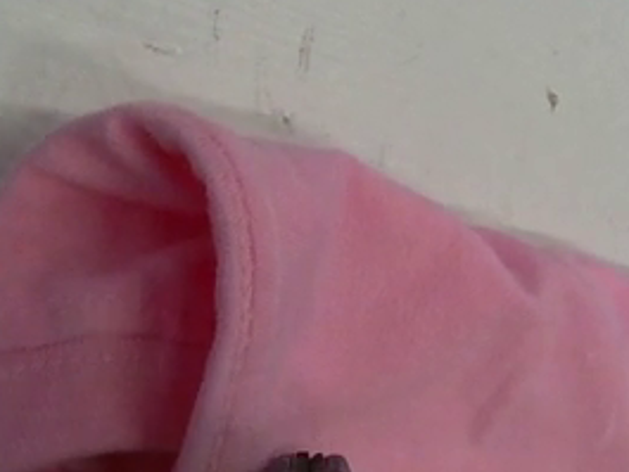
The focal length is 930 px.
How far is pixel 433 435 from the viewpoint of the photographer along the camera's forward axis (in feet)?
0.56

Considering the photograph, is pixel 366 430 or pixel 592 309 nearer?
pixel 366 430

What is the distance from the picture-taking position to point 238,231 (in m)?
0.13

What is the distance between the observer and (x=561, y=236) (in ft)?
0.66

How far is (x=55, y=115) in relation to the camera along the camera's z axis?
5.40 inches

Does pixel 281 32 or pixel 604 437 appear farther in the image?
pixel 604 437

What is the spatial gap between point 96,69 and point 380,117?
5.4 centimetres

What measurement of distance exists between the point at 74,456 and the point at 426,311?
65 millimetres

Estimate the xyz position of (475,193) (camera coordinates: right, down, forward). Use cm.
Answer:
(3.3, -0.8, 18.6)

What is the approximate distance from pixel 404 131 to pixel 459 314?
36 millimetres

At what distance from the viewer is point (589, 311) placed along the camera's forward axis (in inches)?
7.36

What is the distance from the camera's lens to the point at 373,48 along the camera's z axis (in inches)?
6.75

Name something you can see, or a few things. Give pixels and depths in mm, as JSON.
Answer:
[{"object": "pink t-shirt", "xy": [587, 425], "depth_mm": 190}]

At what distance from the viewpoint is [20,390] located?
12.7 centimetres

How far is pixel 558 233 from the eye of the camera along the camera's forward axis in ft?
0.66

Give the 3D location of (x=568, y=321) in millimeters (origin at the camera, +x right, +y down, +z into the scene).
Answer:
(51, 17, 182)

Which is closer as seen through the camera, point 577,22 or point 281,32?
point 281,32

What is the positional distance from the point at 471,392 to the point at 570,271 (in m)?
0.04
